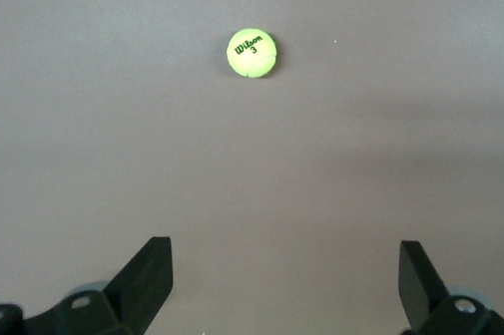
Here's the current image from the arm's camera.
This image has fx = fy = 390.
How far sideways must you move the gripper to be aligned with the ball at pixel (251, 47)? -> I'd say 0.071 m to the left.
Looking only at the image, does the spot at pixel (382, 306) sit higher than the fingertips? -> No.
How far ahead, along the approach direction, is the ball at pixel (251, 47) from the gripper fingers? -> Around 0.373 m forward.
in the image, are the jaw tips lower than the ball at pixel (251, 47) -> Yes.
